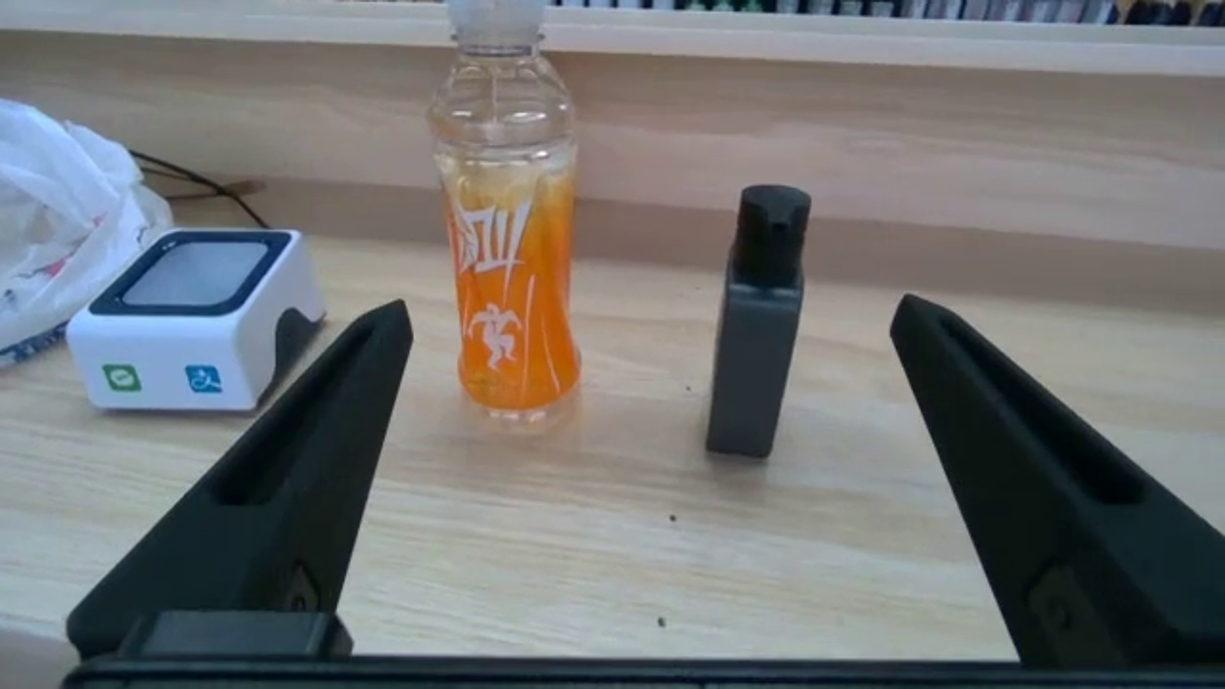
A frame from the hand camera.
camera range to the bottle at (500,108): 250 millimeters.
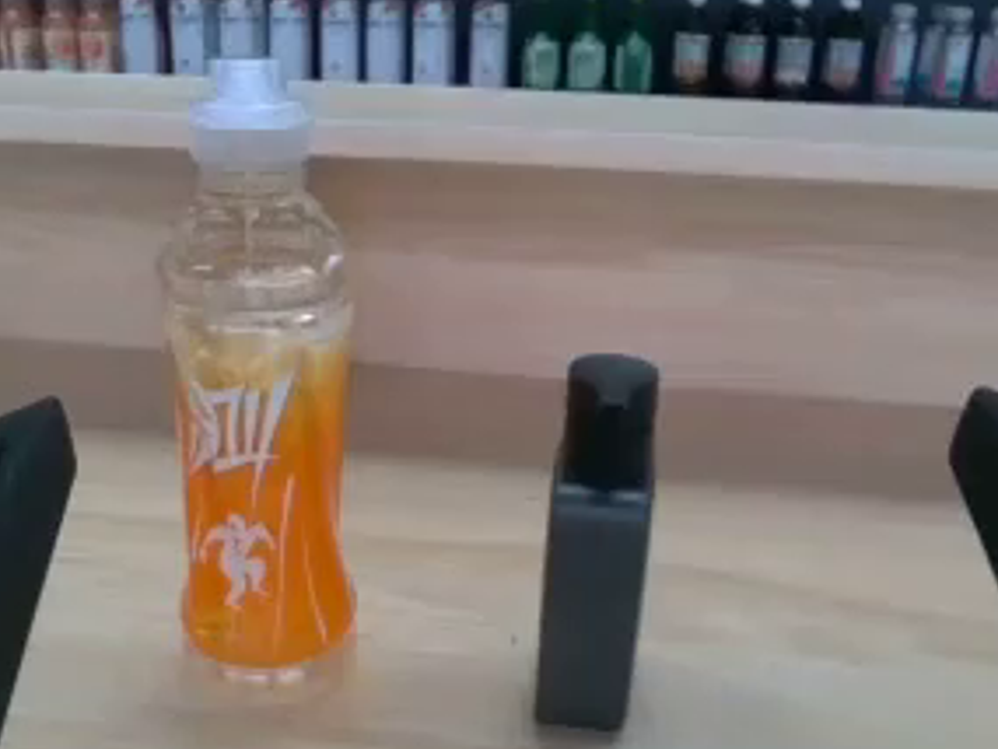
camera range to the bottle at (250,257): 362 millimeters.
